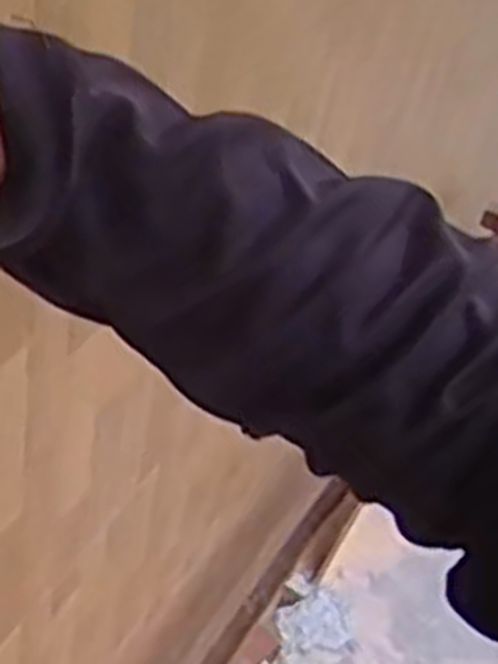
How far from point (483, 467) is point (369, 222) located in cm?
7.8

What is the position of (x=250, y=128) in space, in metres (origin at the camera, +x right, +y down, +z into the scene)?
(0.000, -0.055, 0.293)

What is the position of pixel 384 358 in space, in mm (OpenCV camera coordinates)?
(37, 7, 308)

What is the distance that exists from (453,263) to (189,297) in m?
0.084

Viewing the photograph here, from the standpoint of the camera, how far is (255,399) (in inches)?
12.42

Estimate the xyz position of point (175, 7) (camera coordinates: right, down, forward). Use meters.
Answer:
(-0.049, -0.216, 0.716)

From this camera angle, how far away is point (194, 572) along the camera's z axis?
189.9cm

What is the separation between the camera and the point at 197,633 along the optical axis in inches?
75.44

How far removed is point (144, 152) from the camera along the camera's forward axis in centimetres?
25.9

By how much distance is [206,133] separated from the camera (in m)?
0.273

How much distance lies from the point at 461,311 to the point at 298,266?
0.188 feet

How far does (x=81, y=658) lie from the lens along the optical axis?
4.276ft

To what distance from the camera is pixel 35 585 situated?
3.345 ft

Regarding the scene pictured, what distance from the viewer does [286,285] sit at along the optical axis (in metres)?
0.287

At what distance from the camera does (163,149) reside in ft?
0.867
